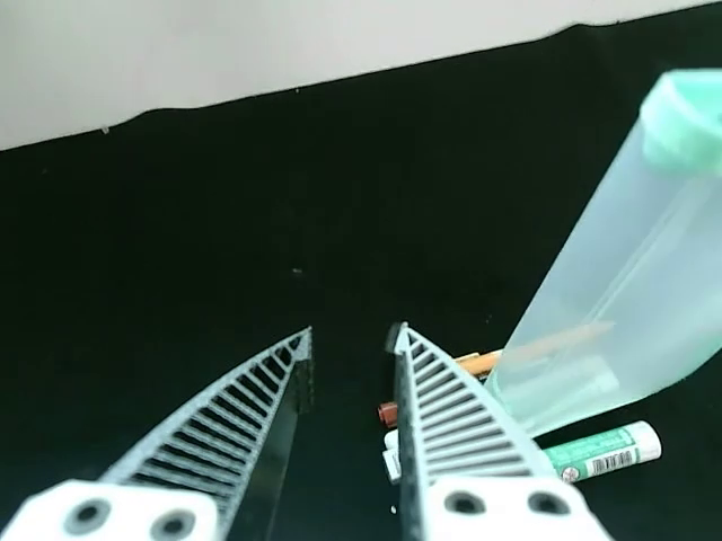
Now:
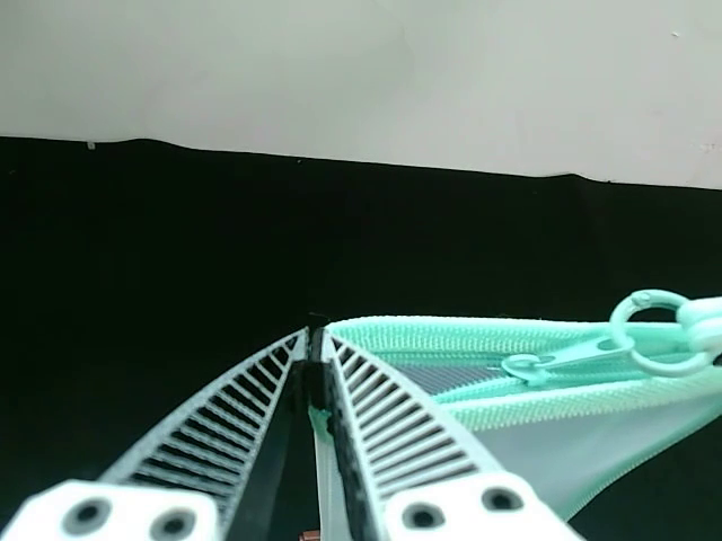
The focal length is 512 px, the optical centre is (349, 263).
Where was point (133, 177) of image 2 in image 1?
[152, 146]
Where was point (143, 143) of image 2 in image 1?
[153, 115]
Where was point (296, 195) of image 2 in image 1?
[301, 123]
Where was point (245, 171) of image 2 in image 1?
[249, 115]
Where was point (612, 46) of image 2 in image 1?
out of view
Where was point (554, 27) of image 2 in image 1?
out of view
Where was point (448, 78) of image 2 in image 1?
out of view
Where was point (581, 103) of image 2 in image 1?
out of view
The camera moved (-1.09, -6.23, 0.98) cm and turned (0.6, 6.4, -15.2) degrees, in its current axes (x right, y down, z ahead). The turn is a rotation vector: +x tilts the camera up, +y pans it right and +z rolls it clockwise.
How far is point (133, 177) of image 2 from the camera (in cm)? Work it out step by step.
In image 1: (152, 146)
Lens distortion: small
Corrected for the turn = (152, 146) rotated by (-0.6, -6.4, 15.2) degrees = (124, 89)
Disparity in y = 89 - 177 = -88 px
Pixels from centre = 89 - 263 = -174 px
Depth = (focal length · move down - pixels from centre · move ahead) / disparity = (512 · (-6.23) - (-174) · 0.98) / (-88) = (-3189.76 - (-170.52)) / (-88) = -3019.24 / (-88) = 34.3 cm
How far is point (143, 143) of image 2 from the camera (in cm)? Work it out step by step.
In image 1: (153, 115)
Lens distortion: small
Corrected for the turn = (153, 115) rotated by (-0.6, -6.4, 15.2) degrees = (134, 58)
Disparity in y = 58 - 143 = -85 px
Pixels from centre = 58 - 263 = -205 px
Depth = (focal length · move down - pixels from centre · move ahead) / disparity = (512 · (-6.23) - (-205) · 0.98) / (-85) = (-3189.76 - (-200.9)) / (-85) = -2988.86 / (-85) = 35.2 cm
